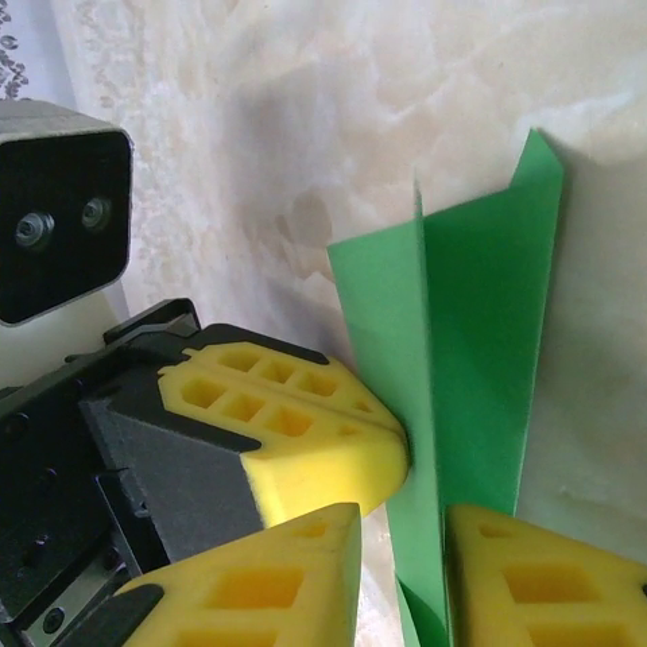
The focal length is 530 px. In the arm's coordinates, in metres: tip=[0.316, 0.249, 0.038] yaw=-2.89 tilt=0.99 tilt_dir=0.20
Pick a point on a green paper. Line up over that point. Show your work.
Green paper: pixel (444, 290)
Spot straight below the gripper: (509, 476)
Gap right in the image ≈ -0.021 m
Gap up in the image ≈ 0.033 m
Image right, in the arm's axes = (cos(yaw), sin(yaw)) = (cos(-2.89), sin(-2.89)) = (-0.969, -0.249)
Image up, in the arm's axes = (-sin(yaw), cos(yaw)) = (0.249, -0.969)
Move = gap right · image right + gap up · image up = -0.021 · (-0.969, -0.249) + 0.033 · (0.249, -0.969) = (0.029, -0.027) m
Target = tip + move = (0.316, 0.249) + (0.029, -0.027) = (0.345, 0.222) m
Distance to move = √(0.029² + (-0.027)²) = 0.040 m
Lined up already (within 0.02 m)? 0.040 ≥ 0.02, so no
